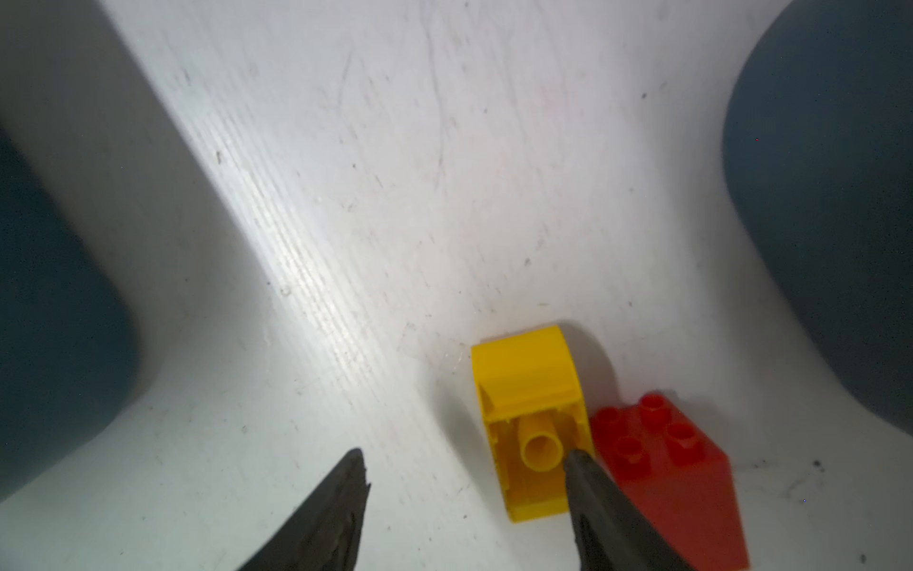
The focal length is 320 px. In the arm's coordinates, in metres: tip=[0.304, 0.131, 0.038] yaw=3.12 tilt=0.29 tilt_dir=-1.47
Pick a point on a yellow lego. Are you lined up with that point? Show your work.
Yellow lego: pixel (528, 385)
Where the gripper would land: (461, 407)
Gap right in the image: about 0.022 m
Gap up in the image: about 0.019 m
Image right, in the arm's axes = (cos(yaw), sin(yaw)) = (cos(3.12), sin(3.12)) = (-1.000, 0.022)
Image up, in the arm's axes = (-sin(yaw), cos(yaw)) = (-0.022, -1.000)
Move = gap right * image right + gap up * image up = 0.022 * (-1.000, 0.022) + 0.019 * (-0.022, -1.000) = (-0.022, -0.019) m
New position = tip + move = (0.304, 0.131) + (-0.022, -0.019) = (0.282, 0.112) m
Distance to move = sqrt((-0.022)^2 + (-0.019)^2) = 0.029 m
Lined up (within 0.02 m)? 0.029 >= 0.02, so no
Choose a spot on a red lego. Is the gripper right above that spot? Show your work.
Red lego: pixel (670, 470)
Where the gripper would land: (461, 407)
Gap right in the image: about 0.062 m
Gap up in the image: about 0.000 m
Image right, in the arm's axes = (cos(yaw), sin(yaw)) = (cos(3.12), sin(3.12)) = (-1.000, 0.022)
Image up, in the arm's axes = (-sin(yaw), cos(yaw)) = (-0.022, -1.000)
Move = gap right * image right + gap up * image up = 0.062 * (-1.000, 0.022) + 0.000 * (-0.022, -1.000) = (-0.062, 0.001) m
New position = tip + move = (0.304, 0.131) + (-0.062, 0.001) = (0.242, 0.132) m
Distance to move = sqrt((-0.062)^2 + 0.001^2) = 0.062 m
Lined up (within 0.02 m)? 0.062 >= 0.02, so no
